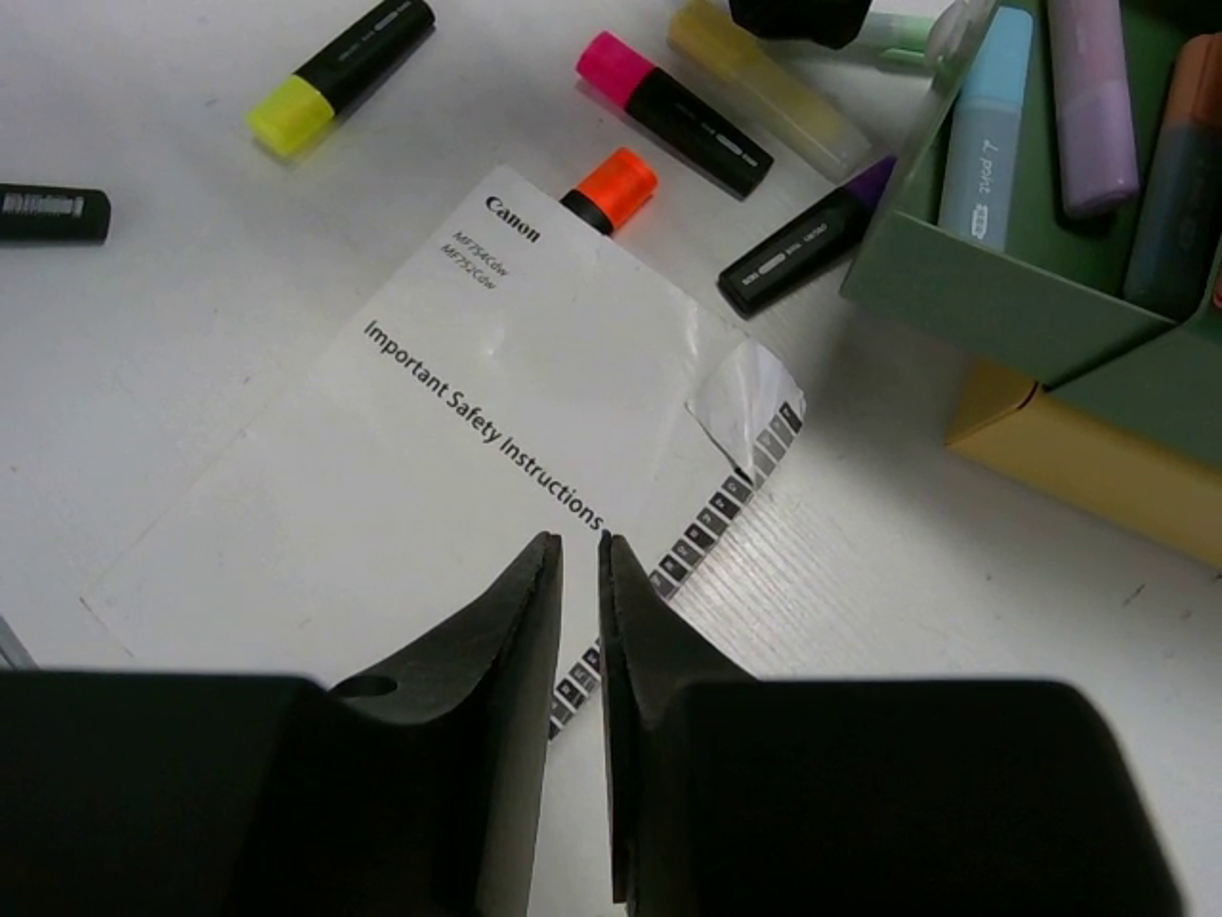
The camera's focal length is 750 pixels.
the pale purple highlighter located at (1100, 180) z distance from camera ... 26.0cm
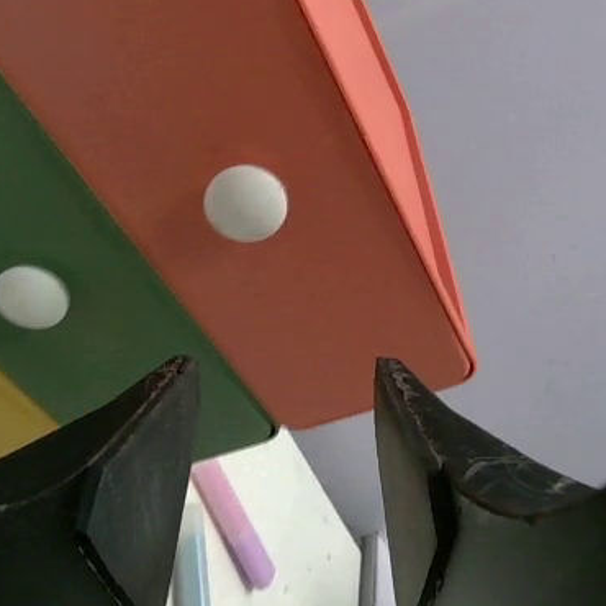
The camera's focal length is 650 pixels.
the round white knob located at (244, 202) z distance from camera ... 16.6cm
